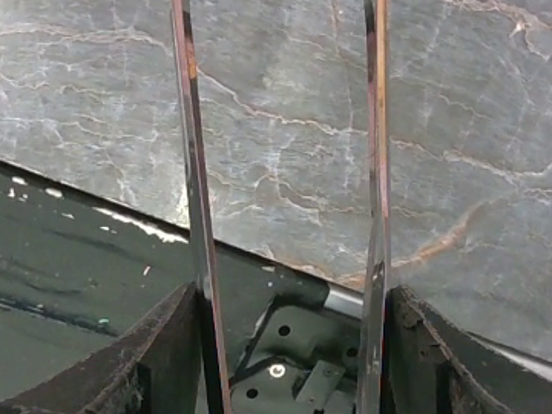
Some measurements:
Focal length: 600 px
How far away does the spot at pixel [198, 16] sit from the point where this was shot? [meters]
0.258
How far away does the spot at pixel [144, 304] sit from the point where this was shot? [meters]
0.296
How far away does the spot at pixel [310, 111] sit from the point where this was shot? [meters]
0.279
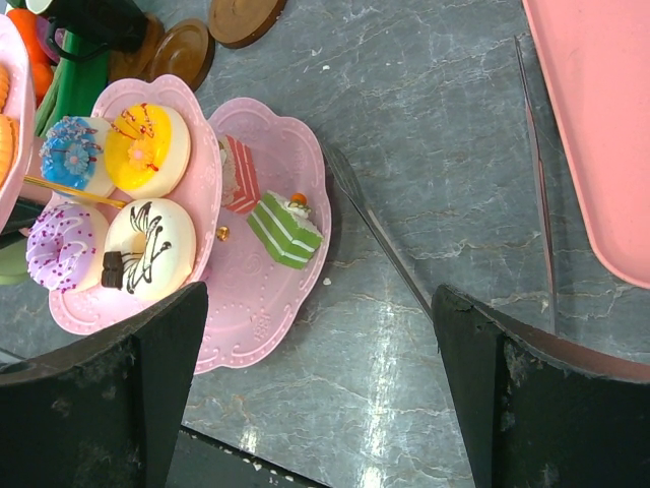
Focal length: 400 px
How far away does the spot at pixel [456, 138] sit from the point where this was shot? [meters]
0.298
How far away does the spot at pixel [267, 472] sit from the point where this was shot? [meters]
0.318
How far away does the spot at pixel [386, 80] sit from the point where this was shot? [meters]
0.340
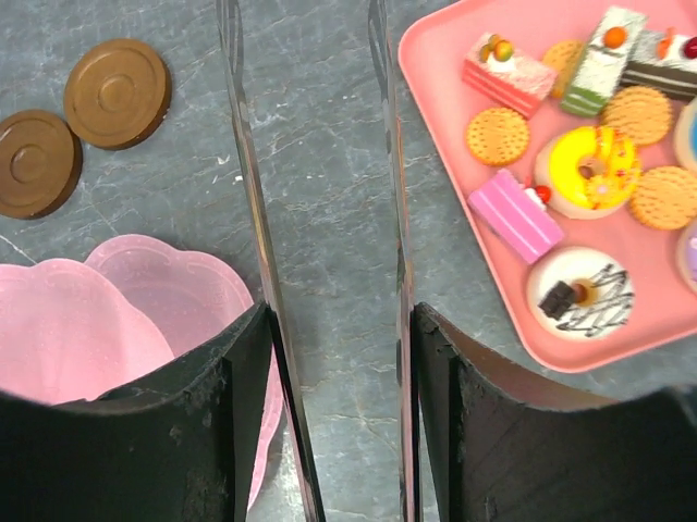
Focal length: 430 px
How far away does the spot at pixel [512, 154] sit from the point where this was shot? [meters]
0.328
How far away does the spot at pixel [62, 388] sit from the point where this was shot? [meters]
0.266
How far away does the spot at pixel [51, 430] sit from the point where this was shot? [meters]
0.042
